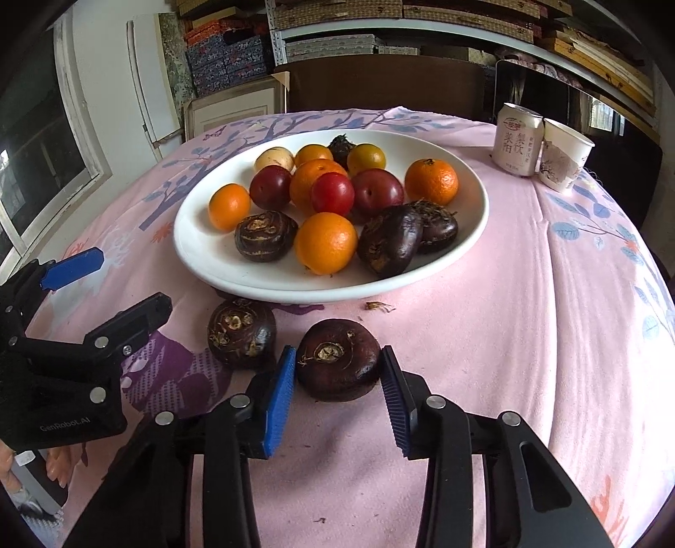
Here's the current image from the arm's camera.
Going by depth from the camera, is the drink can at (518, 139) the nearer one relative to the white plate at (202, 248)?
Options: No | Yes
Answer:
No
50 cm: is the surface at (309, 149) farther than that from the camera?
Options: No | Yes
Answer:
No
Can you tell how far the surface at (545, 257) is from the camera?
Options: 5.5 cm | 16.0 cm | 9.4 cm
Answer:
16.0 cm
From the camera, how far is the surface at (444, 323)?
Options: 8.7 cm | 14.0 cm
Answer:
14.0 cm
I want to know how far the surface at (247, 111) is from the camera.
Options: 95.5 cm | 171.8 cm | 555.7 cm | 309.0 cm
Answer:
95.5 cm
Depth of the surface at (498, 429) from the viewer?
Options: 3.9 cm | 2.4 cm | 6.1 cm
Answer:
6.1 cm
